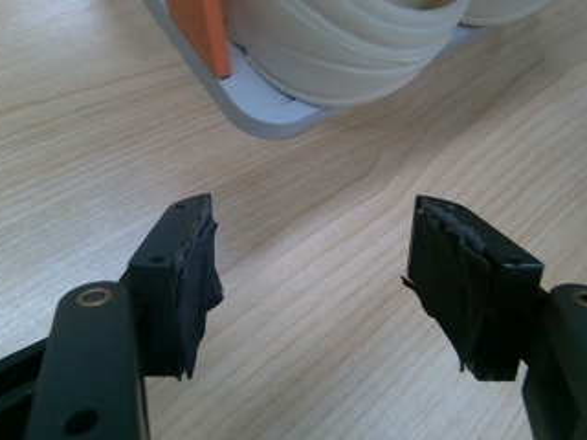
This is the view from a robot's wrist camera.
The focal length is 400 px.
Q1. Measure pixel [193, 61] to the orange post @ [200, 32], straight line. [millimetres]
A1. 18

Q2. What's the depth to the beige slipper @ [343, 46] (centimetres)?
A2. 14.2

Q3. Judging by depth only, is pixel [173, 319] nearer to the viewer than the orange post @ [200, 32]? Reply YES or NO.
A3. YES

